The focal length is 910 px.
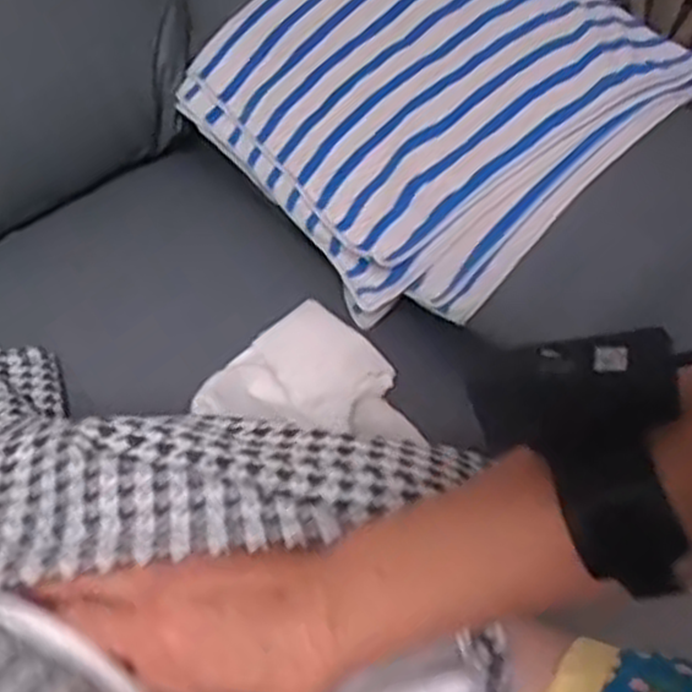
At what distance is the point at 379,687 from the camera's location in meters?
0.379

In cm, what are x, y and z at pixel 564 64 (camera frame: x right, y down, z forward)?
(16.8, -21.7, 69.8)

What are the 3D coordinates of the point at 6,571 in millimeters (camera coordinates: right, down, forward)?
(-147, 97, 394)

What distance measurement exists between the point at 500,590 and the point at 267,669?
0.315ft

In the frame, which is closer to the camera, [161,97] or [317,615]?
[317,615]

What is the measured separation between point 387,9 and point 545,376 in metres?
0.532

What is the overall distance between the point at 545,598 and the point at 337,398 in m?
0.345

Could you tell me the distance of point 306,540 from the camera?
39.6 centimetres

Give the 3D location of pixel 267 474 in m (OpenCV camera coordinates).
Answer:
(-0.040, 0.066, 0.466)

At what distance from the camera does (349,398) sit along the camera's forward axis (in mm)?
667

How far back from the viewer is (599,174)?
71.1cm

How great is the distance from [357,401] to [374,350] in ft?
0.157

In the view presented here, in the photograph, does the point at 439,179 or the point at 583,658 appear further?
the point at 439,179

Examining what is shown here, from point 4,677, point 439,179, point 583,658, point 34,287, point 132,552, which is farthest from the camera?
point 34,287

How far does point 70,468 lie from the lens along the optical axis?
1.436 ft

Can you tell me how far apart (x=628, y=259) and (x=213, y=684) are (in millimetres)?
503

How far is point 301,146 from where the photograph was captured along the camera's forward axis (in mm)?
750

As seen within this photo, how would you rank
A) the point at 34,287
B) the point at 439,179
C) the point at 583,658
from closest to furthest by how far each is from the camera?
the point at 583,658 → the point at 439,179 → the point at 34,287

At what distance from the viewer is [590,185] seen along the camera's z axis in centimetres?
71.5

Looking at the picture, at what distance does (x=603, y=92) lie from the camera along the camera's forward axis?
687mm

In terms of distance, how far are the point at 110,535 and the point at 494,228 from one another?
393 mm

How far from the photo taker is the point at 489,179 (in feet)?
2.250
